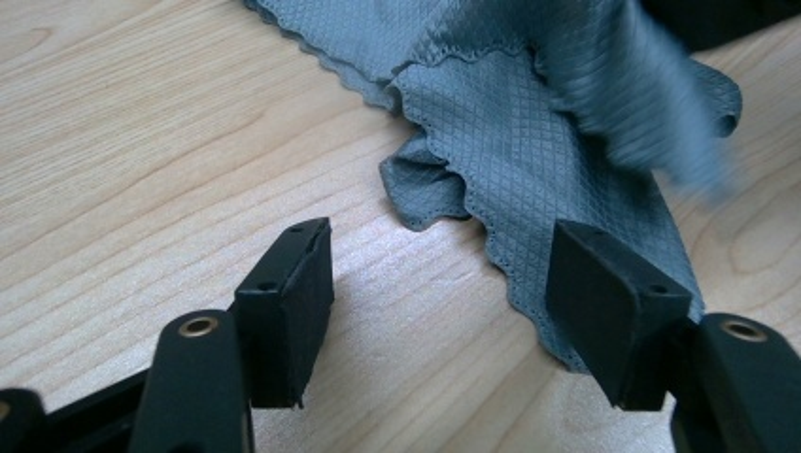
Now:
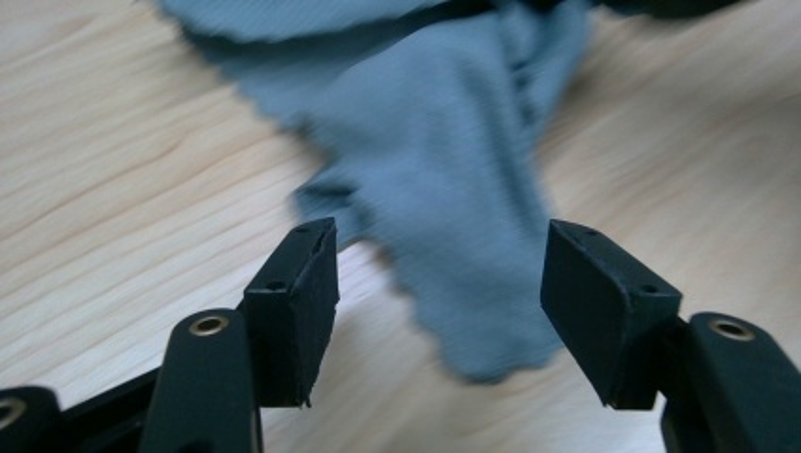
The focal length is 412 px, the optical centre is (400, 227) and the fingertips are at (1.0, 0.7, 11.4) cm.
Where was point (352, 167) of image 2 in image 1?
[443, 137]
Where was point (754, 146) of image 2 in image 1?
out of view
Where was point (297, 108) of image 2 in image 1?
[383, 76]
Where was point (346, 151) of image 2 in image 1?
[437, 122]
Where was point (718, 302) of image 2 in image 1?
out of view
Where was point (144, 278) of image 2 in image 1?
[235, 248]
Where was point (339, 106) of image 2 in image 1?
[428, 75]
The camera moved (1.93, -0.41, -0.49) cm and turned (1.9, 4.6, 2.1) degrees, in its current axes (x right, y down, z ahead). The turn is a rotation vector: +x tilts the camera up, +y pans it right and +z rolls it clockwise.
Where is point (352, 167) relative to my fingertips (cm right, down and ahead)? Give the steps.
Same point in image 1: (443, 137)
Lens distortion: small
Corrected for the turn = (443, 137) rotated by (-1.9, -4.6, -2.1) degrees = (407, 151)
Disparity in x = 407 − 352 = 55 px
Pixels from centre = 407 − 400 = 7 px
Depth = (focal length × move right − pixels from centre × move ahead) / disparity = (412 × 1.93 − 7 × (-0.49)) / 55 = (795.16 − (-3.43)) / 55 = 798.59 / 55 = 14.5 cm
Right of the camera = (x − centre x) × depth / focal length = (352 − 400) × 14.5 / 412 = -1.7 cm
Down from the camera = (y − centre y) × depth / focal length = (167 − 227) × 14.5 / 412 = -2.1 cm
From the fingertips = (right, down, depth) − fingertips = (-1.7, -2.1, 14.5) − (1.0, 0.7, 11.4) = (-2.7, -2.8, 3.1) cm
Between the fingers? no
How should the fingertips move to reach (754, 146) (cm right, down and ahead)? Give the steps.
Same point in image 1: out of view, so can't triangulate
Estimated depth ≈ 16.0 cm
Right of the camera ≈ 13.9 cm
Down from the camera ≈ -3.2 cm
From the fingertips = (right, down, depth) − fingertips = (13.9, -3.2, 16.0) − (1.0, 0.7, 11.4) = (12.9, -3.9, 4.6) cm
Between the fingers? no
